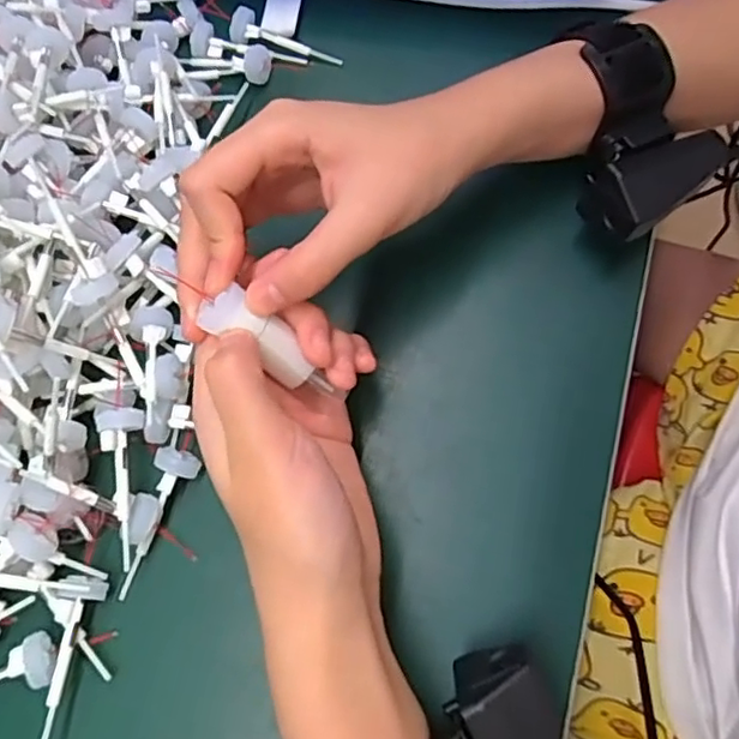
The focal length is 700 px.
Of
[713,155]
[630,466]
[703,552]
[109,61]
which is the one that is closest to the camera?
[713,155]

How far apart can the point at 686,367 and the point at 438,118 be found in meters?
0.41

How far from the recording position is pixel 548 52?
0.29 metres

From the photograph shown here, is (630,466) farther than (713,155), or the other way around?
(630,466)

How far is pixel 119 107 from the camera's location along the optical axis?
0.34 metres

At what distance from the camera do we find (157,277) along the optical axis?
323mm

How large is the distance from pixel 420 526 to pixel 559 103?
0.630 ft

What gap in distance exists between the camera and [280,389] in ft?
0.91

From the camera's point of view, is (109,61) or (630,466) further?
(630,466)

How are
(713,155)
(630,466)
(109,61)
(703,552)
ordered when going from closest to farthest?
(713,155) < (109,61) < (703,552) < (630,466)

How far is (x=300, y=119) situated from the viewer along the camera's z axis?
9.72 inches

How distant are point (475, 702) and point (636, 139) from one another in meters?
0.24

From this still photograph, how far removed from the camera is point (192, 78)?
36.8cm

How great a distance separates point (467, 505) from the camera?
32.6 cm

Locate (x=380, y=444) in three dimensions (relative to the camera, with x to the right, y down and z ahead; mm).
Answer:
(4, 31, 331)

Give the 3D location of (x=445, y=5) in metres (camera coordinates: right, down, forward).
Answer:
(0.043, -0.212, 0.375)

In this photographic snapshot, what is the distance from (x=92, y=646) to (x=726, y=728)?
1.223ft

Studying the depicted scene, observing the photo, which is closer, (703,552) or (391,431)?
(391,431)

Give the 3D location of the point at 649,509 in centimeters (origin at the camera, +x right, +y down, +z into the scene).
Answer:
(20.3, 9.5, 54.3)

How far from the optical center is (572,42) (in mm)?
295

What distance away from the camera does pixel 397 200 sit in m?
0.25

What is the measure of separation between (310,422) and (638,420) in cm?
44.0

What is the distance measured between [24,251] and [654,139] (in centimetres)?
29.2
